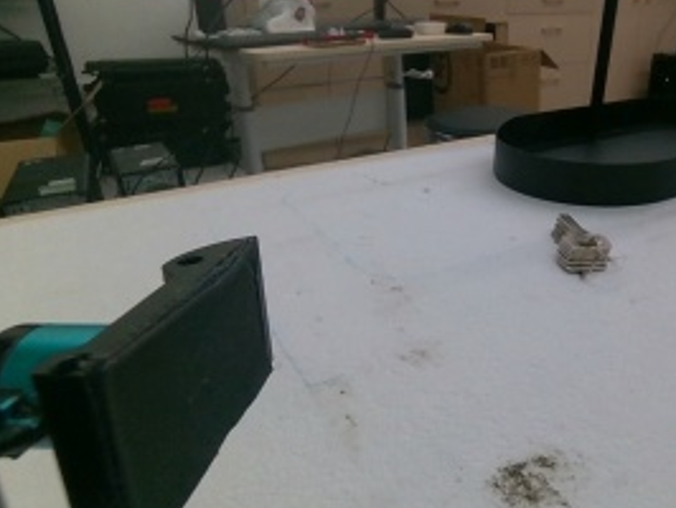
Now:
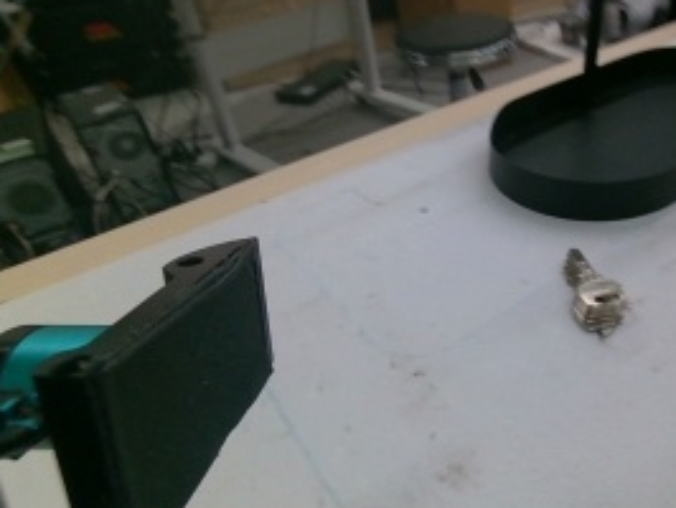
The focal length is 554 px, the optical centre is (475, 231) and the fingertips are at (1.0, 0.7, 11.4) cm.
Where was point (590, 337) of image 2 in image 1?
[571, 276]
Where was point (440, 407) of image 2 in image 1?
[413, 312]
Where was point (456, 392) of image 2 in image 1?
[430, 303]
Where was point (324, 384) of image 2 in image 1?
[302, 290]
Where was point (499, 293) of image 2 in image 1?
[487, 243]
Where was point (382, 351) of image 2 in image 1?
[364, 272]
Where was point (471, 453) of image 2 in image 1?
[436, 343]
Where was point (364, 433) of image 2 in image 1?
[334, 323]
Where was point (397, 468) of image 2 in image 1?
[360, 348]
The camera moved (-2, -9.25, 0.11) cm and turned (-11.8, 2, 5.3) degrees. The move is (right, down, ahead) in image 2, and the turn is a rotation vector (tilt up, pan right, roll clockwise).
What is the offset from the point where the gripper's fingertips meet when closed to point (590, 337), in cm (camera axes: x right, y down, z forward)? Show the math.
Match in image 1: (571, 276)
Lens distortion: small
With the camera's turn undone = (571, 276) rotated by (11.8, -2, -5.3) degrees = (550, 153)
Parallax in y = 153 - 337 = -184 px
Pixels from centre = 153 - 231 = -78 px
Depth = (focal length * move down - pixels from centre * move ahead) / parallax = (554 * (-9.25) - (-78) * 0.11) / (-184) = (-5124.5 - (-8.58)) / (-184) = -5115.92 / (-184) = 27.8 cm
Right of the camera = (x - centre x) * depth / focal length = (590 - 475) * 27.8 / 554 = 5.8 cm
Down from the camera = (y - centre y) * depth / focal length = (337 - 231) * 27.8 / 554 = 5.3 cm
Offset = (right, down, depth) - fingertips = (5.8, 5.3, 27.8) - (1.0, 0.7, 11.4) = (4.8, 4.6, 16.4) cm
If I closed now, would that point be between the fingertips? no
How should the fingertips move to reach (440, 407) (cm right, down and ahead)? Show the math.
Match in image 1: (413, 312)
Lens distortion: small
With the camera's turn undone = (413, 312) rotated by (11.8, -2, -5.3) degrees = (396, 204)
Parallax in y = 204 - 407 = -203 px
Pixels from centre = 204 - 231 = -27 px
Depth = (focal length * move down - pixels from centre * move ahead) / parallax = (554 * (-9.25) - (-27) * 0.11) / (-203) = (-5124.5 - (-2.97)) / (-203) = -5121.53 / (-203) = 25.2 cm
Right of the camera = (x - centre x) * depth / focal length = (440 - 475) * 25.2 / 554 = -1.6 cm
Down from the camera = (y - centre y) * depth / focal length = (407 - 231) * 25.2 / 554 = 8.0 cm
Offset = (right, down, depth) - fingertips = (-1.6, 8.0, 25.2) - (1.0, 0.7, 11.4) = (-2.6, 7.3, 13.8) cm
If I closed now, would that point be between the fingertips? no
